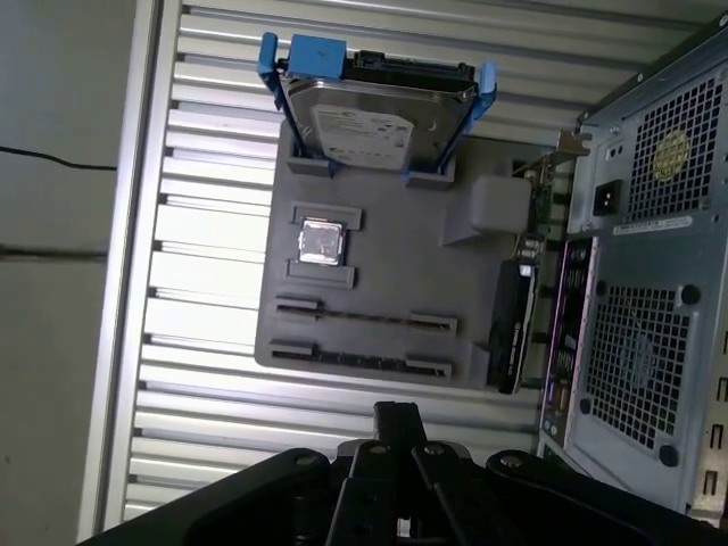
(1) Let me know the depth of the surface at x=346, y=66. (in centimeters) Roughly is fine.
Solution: It's 22 centimeters away.
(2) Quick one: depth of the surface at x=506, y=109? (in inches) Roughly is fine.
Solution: Depth: 15 inches.
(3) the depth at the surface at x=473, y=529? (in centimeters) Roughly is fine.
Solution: I'd say 7 centimeters.
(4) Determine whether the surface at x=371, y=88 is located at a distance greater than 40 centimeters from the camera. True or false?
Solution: false
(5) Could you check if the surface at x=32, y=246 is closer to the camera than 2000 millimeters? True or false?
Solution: true
